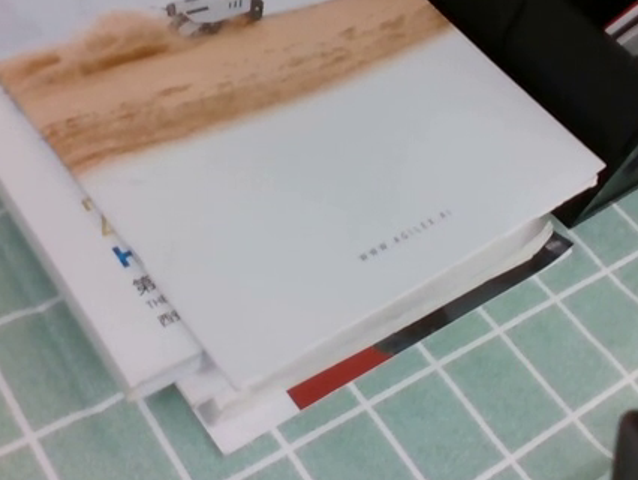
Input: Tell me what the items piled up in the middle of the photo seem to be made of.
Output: They seem to be made of paper.
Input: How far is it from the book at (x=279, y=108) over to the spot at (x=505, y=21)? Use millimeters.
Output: 137 millimeters
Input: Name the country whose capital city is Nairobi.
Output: Nairobi is the capital of Kenya.
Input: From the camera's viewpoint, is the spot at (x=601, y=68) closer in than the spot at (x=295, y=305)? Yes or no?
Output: No
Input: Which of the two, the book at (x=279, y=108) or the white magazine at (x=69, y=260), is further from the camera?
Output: The book
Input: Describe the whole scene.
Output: A few books or brochures are stacked on a green surface with a pale grid pattern. The top one has a mostly white cover with a picture of a vehicle on sandy ground and a web address printed on it. A black object stands at the upper right, and a bit of something dark shows at the lower right edge.
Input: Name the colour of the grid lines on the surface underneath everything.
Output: The grid lines are white.
